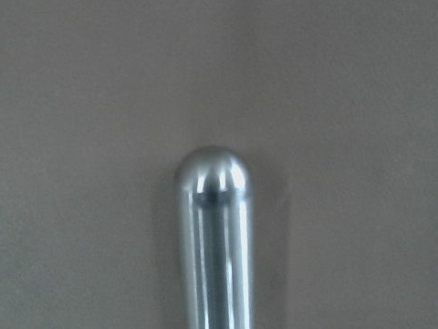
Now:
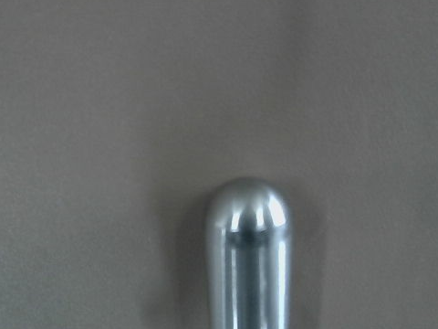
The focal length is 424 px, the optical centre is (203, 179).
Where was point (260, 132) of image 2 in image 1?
[225, 105]
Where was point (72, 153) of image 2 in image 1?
[55, 124]
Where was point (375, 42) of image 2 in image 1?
[326, 22]
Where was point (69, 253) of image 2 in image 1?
[54, 219]
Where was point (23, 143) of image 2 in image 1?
[10, 114]
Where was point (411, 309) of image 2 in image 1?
[371, 274]
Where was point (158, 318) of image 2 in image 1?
[137, 282]
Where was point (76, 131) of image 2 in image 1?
[58, 103]
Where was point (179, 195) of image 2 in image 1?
[153, 164]
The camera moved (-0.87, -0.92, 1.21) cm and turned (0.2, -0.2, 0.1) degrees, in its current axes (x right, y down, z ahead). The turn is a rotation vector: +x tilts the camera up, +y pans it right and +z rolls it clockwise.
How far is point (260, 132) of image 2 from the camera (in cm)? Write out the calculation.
In image 1: (225, 105)
Lens distortion: small
Corrected for the turn = (225, 105) rotated by (-0.2, 0.2, -0.1) degrees = (226, 106)
Shift in x = 226 - 260 = -34 px
Pixels from centre = 226 - 203 = 23 px
Depth = (focal length * move right - pixels from centre * move ahead) / shift = (424 * (-0.87) - 23 * 1.21) / (-34) = (-368.88 - 27.83) / (-34) = -396.71 / (-34) = 11.7 cm
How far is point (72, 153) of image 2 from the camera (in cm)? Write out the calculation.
In image 1: (55, 124)
Lens distortion: small
Corrected for the turn = (55, 124) rotated by (-0.2, 0.2, -0.1) degrees = (57, 126)
Shift in y = 126 - 153 = -27 px
Pixels from centre = 126 - 179 = -53 px
Depth = (focal length * move down - pixels from centre * move ahead) / shift = (424 * (-0.92) - (-53) * 1.21) / (-27) = (-390.08 - (-64.13)) / (-27) = -325.95 / (-27) = 12.1 cm
